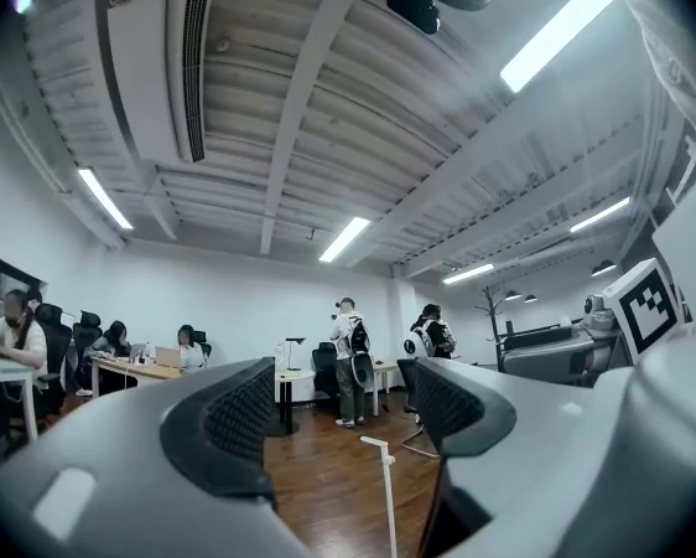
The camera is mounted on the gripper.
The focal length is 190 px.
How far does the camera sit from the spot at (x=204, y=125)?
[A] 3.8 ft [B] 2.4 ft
A

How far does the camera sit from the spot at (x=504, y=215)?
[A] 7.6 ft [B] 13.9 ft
A

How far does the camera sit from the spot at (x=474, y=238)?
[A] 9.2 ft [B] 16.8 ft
A

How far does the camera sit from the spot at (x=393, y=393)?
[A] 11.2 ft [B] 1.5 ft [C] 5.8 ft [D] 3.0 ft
A

